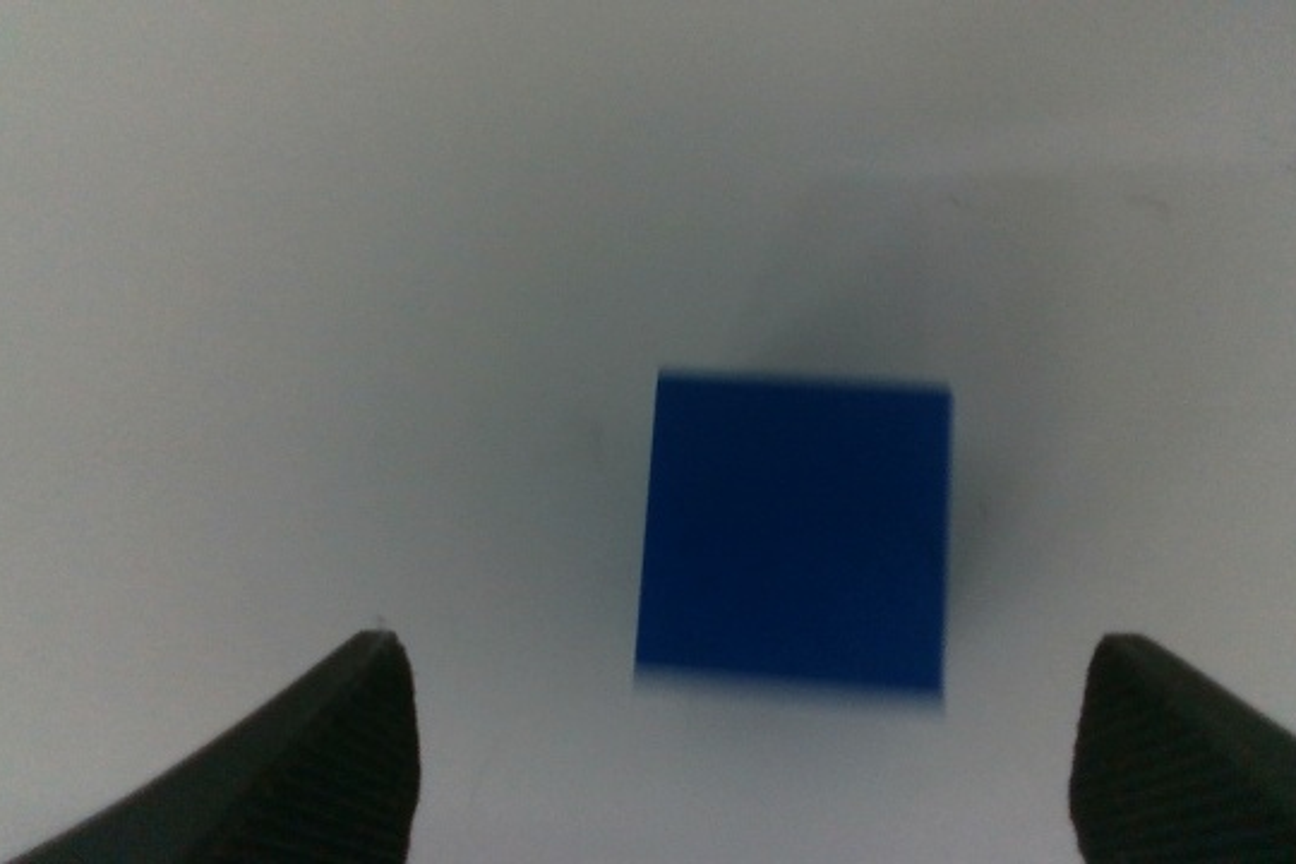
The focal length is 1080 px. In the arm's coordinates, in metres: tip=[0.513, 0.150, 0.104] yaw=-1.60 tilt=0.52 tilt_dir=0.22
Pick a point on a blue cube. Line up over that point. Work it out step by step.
Blue cube: pixel (793, 562)
Where the gripper would land: (776, 678)
Error right in the image ~ 0.003 m
Error up in the image ~ 0.019 m
Image right, in the arm's axes = (cos(yaw), sin(yaw)) = (cos(-1.60), sin(-1.60)) = (-0.029, -1.000)
Image up, in the arm's axes = (-sin(yaw), cos(yaw)) = (1.000, -0.029)
Move = error right * image right + error up * image up = 0.003 * (-0.029, -1.000) + 0.019 * (1.000, -0.029) = (0.019, -0.004) m
Goal = tip + move = (0.513, 0.150) + (0.019, -0.004) = (0.532, 0.146) m
Length of the move = sqrt(0.019**2 + (-0.004)**2) = 0.019 m
Lined up already (within 0.02 m)? 0.019 < 0.02, so yes
